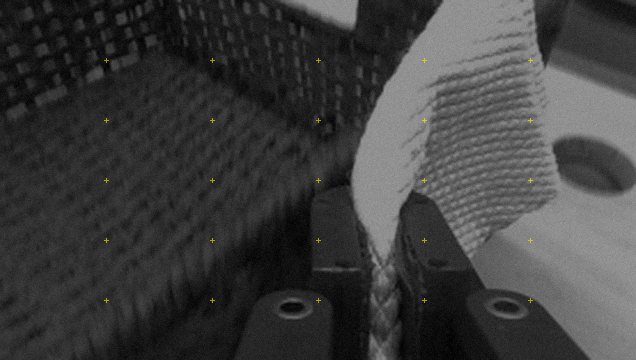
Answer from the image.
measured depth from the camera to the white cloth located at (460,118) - 5 in
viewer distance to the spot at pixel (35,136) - 11 in
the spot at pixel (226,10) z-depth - 11 in
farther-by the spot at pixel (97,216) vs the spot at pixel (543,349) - 7 in
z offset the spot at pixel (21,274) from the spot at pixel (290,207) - 4 in
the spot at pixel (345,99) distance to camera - 10 in
